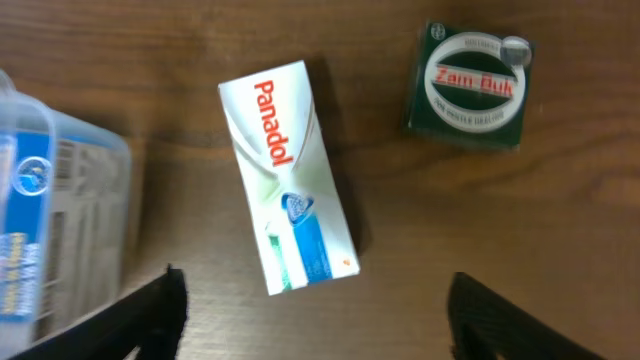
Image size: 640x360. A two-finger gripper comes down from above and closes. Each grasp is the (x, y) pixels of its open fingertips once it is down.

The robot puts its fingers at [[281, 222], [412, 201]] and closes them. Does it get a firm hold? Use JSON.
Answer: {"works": false, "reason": "finger_hits_object"}

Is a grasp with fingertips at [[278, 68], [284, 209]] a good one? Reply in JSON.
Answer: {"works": false, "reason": "finger_hits_object"}

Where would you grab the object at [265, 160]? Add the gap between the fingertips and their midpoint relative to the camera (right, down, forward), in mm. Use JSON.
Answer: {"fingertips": [[233, 193], [346, 162]], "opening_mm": 70, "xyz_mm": [-16, 0, 195]}

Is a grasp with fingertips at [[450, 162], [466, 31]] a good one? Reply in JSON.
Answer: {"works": true}

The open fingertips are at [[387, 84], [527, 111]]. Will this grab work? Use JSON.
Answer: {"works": true}

